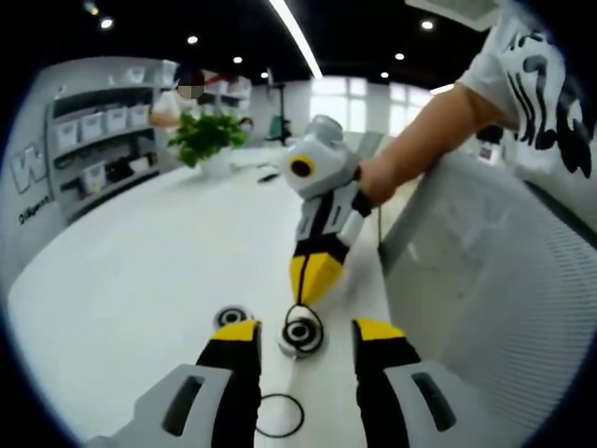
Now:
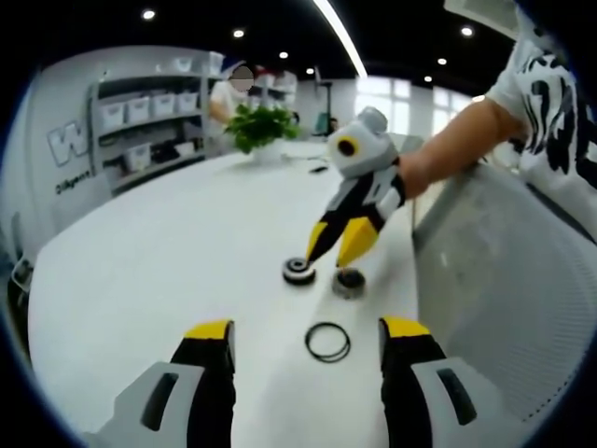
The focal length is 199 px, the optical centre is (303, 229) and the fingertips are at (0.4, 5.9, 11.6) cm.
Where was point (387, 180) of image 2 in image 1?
[348, 200]
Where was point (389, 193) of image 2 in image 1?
[351, 217]
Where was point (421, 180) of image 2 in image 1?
[386, 189]
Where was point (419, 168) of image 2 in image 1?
[383, 177]
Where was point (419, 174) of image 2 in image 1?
[383, 183]
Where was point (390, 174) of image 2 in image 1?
[351, 191]
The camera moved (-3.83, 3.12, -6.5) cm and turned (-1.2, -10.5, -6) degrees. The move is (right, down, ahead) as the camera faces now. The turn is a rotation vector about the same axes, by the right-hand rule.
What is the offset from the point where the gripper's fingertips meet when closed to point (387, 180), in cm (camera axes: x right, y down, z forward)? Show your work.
Same point in image 1: (348, 200)
Lens distortion: too large to triangulate
Depth ~ 19.8 cm
Right of the camera ~ 9.1 cm
Down from the camera ~ -5.3 cm
Offset = (right, down, depth) - fingertips = (9.1, -5.3, 19.8) - (0.4, 5.9, 11.6) = (8.7, -11.2, 8.2) cm
Between the fingers? no
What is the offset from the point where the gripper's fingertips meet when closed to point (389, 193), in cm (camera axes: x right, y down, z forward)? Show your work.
Same point in image 1: (351, 217)
Lens distortion: too large to triangulate
Depth ~ 18.5 cm
Right of the camera ~ 8.7 cm
Down from the camera ~ -3.6 cm
Offset = (right, down, depth) - fingertips = (8.7, -3.6, 18.5) - (0.4, 5.9, 11.6) = (8.3, -9.5, 6.9) cm
Between the fingers? no
